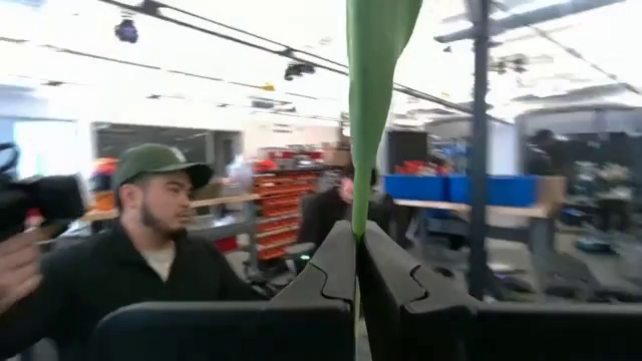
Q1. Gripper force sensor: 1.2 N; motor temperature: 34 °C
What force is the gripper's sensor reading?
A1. The gripper force sensor reads 1.2 N.

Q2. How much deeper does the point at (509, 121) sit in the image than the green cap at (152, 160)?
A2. 345.6cm.

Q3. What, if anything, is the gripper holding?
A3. The gripper is holding a green, flexible-looking strip of material.

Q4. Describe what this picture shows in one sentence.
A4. A gripper's dark jaws pinch a green strip in a bright workshop, with a man in a cap and dark jacket at the left and workbenches and storage drawers behind.

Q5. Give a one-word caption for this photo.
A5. Workshop

